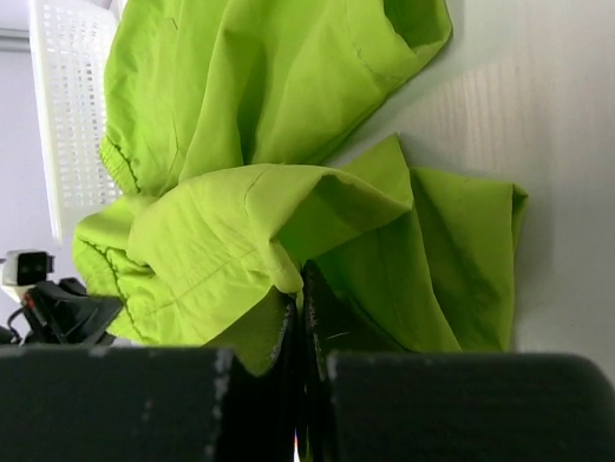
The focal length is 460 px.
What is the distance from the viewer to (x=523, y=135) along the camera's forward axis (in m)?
0.13

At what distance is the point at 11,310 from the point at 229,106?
72.7 centimetres

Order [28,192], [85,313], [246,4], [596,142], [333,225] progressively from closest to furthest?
[596,142] → [333,225] → [246,4] → [85,313] → [28,192]

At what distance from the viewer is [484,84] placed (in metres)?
0.14

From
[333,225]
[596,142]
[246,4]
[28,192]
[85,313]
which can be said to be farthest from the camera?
[28,192]

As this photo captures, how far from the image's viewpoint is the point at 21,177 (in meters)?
0.76

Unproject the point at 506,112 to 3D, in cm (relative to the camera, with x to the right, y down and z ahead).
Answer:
(5.9, -3.5, 13.4)

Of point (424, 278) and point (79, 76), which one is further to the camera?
point (79, 76)

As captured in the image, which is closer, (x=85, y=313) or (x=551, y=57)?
(x=551, y=57)

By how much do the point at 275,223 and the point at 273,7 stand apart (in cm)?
13.0

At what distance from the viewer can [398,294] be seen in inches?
5.92

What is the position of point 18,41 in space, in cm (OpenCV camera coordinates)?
(-45.6, -29.7, 70.9)

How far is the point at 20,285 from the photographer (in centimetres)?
55.7

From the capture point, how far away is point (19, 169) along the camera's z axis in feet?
2.49

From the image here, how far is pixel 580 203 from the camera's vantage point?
119mm

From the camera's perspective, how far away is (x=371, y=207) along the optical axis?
0.15m

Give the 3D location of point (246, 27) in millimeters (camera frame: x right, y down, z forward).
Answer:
(-30, -101, 225)

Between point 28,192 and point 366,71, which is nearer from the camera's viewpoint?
point 366,71

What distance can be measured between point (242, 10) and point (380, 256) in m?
0.14

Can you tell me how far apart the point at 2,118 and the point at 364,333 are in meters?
0.85

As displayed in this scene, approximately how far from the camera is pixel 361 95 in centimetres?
17.3

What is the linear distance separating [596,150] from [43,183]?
0.85 metres

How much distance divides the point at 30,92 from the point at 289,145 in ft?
2.42
